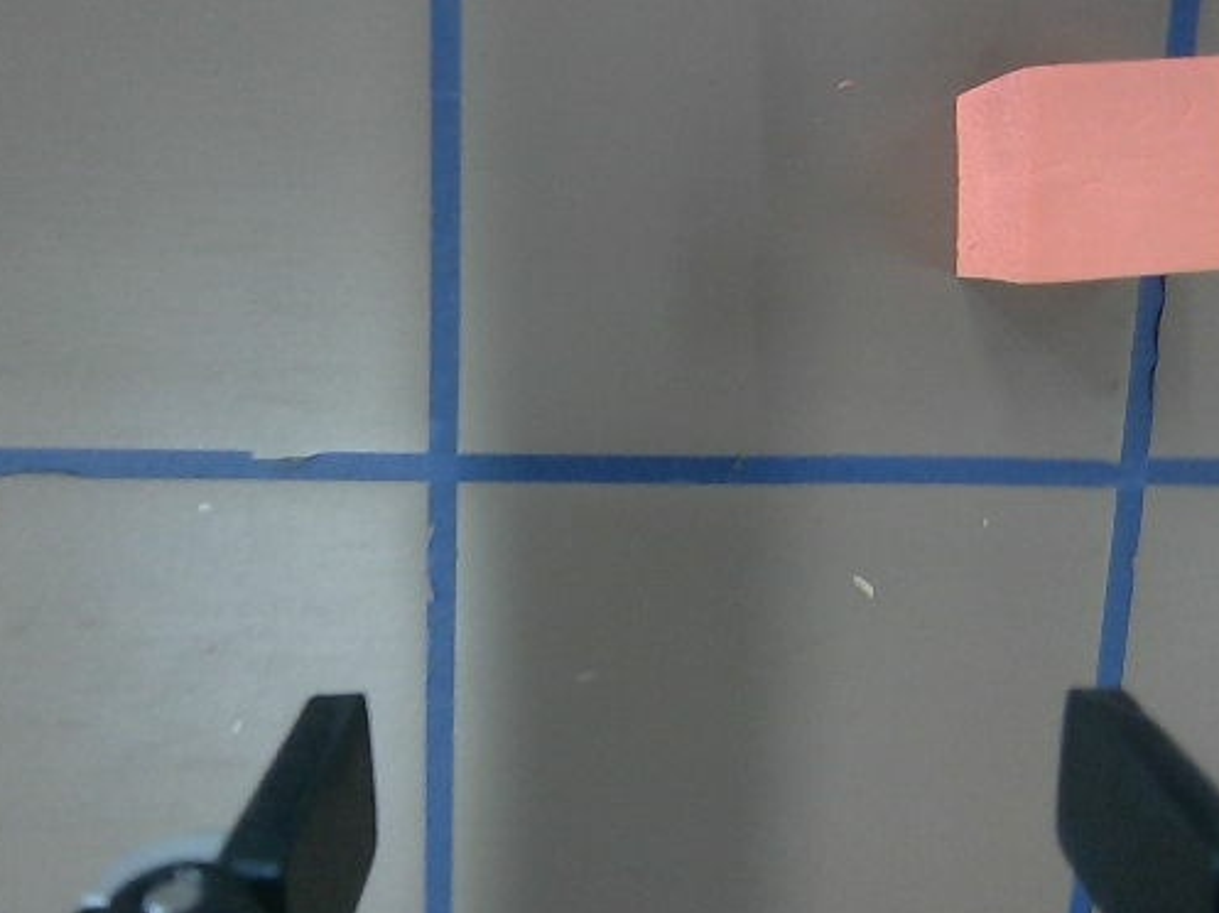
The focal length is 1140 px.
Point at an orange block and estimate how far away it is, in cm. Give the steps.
Position in the image: (1097, 168)
Endpoints: (1090, 65), (1102, 279)
Apparent span = sqrt((1102 - 1090)^2 + (279 - 65)^2) = 214 px
Real span ≈ 5.9 cm
Distance = focal length * real span / apparent span = 1140 * 5.9 / 214 = 31.4 cm
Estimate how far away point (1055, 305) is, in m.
0.393
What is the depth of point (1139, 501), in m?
0.401
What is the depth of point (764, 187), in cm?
38.1
